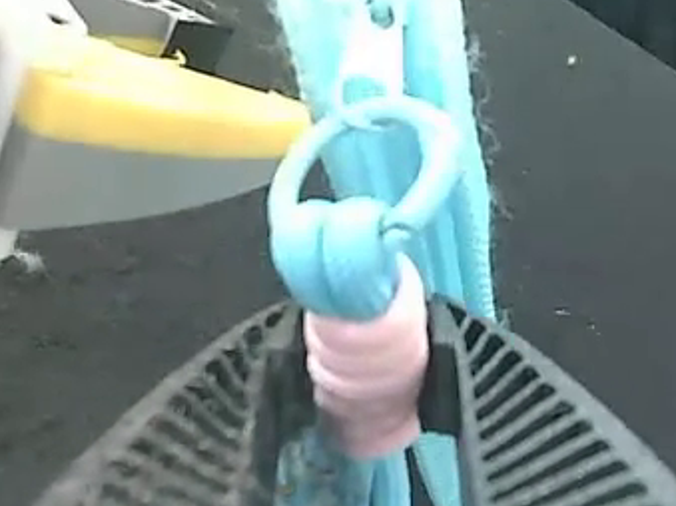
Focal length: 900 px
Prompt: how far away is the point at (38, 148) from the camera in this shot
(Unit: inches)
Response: Roughly 5.0 inches

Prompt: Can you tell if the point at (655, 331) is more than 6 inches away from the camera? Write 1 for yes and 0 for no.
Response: 1

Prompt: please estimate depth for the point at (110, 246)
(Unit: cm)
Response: Roughly 32.0 centimetres

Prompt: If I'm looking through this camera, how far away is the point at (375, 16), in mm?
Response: Roughly 138 millimetres

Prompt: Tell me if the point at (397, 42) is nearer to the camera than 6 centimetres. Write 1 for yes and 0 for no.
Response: 0

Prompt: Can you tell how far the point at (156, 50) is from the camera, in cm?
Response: Roughly 19.8 centimetres

